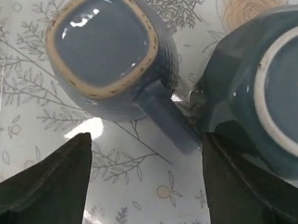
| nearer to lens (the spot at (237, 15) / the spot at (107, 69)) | The spot at (107, 69) |
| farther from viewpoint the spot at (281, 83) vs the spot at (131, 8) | The spot at (131, 8) |
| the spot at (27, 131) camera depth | 9.5 in |
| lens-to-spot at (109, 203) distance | 9.3 in |
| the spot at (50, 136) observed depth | 9.4 in |
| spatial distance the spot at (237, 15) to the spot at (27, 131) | 6.2 in |
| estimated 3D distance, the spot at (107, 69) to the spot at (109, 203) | 4.6 in |
